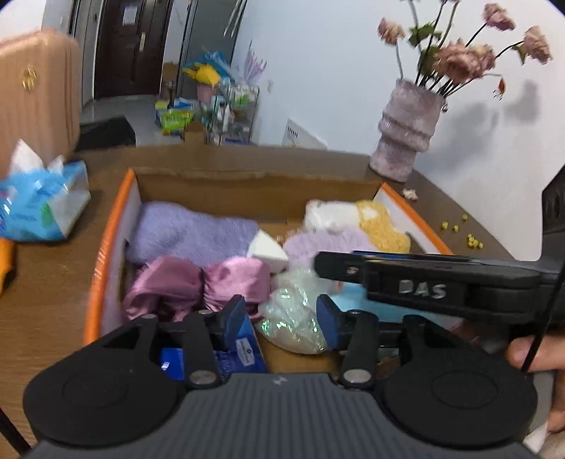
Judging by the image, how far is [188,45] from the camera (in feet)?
6.640

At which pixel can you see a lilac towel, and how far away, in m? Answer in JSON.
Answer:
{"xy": [191, 230], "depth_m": 0.231}

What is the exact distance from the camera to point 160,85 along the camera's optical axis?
343.9 centimetres

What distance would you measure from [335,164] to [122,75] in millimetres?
4317

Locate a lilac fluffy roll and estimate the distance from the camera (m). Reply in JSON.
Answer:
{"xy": [328, 243], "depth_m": 0.265}

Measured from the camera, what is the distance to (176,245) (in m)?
0.217

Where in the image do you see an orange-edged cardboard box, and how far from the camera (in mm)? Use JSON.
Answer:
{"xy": [105, 247], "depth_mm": 150}

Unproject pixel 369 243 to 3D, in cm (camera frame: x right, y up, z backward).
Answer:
(9.4, -0.7, -27.3)

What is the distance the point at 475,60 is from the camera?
313 mm

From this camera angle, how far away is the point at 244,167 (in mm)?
436

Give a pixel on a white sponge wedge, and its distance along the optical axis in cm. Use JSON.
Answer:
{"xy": [266, 249], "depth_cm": 24.3}

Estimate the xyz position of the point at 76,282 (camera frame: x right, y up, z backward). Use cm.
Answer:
(-19.7, -4.4, -19.4)

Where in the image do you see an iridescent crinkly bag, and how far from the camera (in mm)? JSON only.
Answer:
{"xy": [292, 314], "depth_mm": 175}

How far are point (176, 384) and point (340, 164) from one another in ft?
1.885

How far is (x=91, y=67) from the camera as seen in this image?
8.530 feet

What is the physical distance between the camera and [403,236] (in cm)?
28.7

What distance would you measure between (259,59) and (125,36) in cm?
290.7

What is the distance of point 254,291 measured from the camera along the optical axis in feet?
0.609

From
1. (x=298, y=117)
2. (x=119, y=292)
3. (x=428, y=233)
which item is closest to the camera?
(x=119, y=292)

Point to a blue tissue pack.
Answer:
[42,208]

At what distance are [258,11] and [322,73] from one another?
134.4cm

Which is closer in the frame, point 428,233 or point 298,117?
point 428,233

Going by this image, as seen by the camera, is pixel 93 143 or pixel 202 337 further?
pixel 93 143
